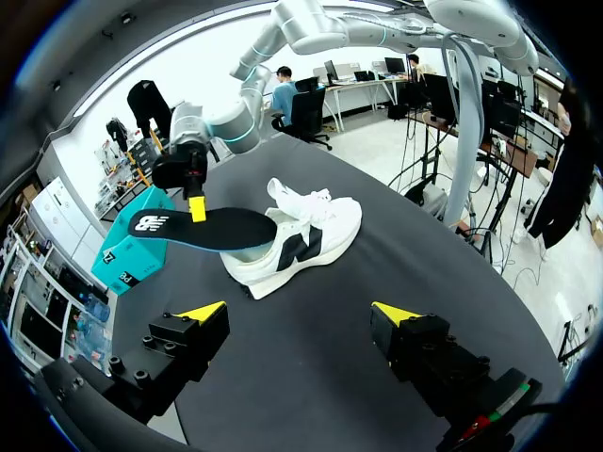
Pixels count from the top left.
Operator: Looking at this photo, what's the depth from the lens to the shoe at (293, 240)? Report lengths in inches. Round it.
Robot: Roughly 13 in.
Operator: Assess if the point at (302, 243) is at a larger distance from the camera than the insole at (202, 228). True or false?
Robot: true
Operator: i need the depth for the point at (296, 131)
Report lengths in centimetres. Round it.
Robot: Depth: 228 cm.
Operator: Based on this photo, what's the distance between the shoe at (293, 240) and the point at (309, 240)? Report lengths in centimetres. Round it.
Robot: About 3 cm apart.
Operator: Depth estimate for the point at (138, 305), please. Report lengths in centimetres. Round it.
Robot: 43 cm.
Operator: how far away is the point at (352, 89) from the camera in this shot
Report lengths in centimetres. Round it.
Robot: It's about 308 cm away.
